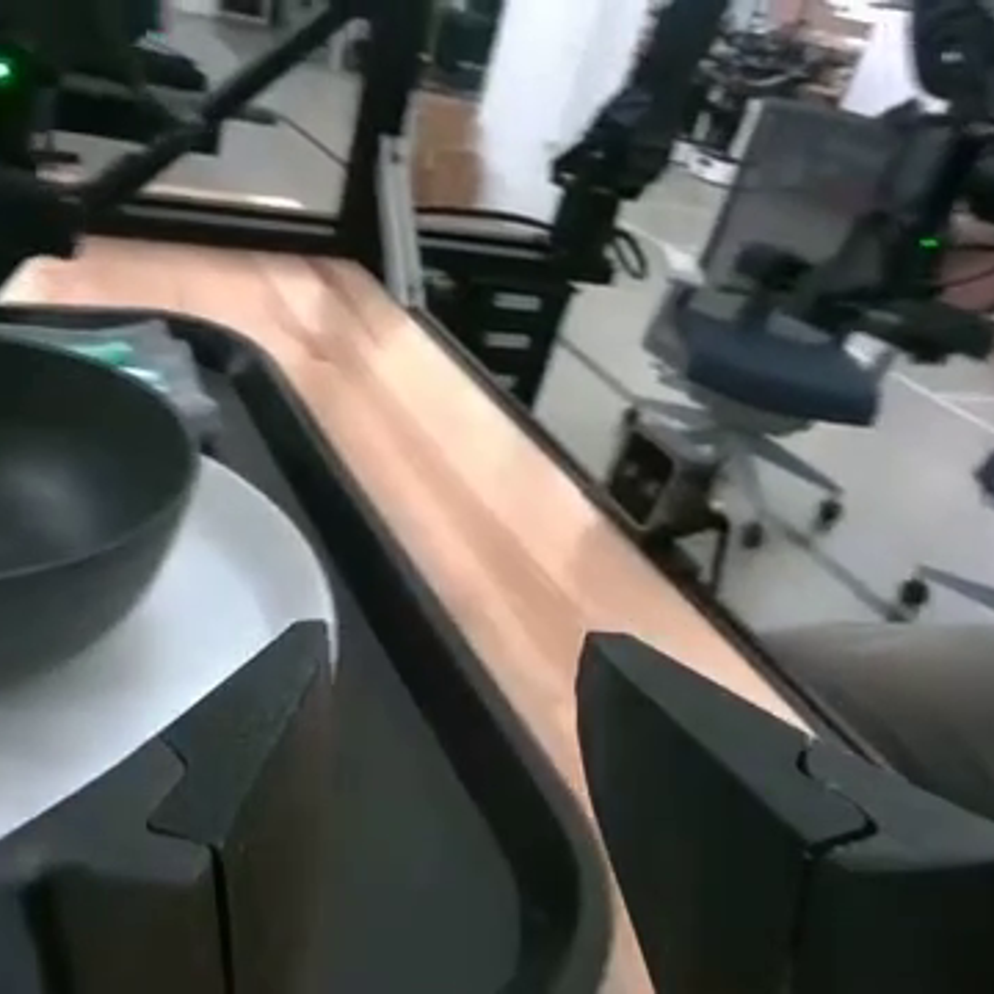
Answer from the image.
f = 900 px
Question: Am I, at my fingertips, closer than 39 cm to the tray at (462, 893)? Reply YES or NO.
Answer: YES

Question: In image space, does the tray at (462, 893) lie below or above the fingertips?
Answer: below

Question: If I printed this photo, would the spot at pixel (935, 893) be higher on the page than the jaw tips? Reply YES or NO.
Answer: NO

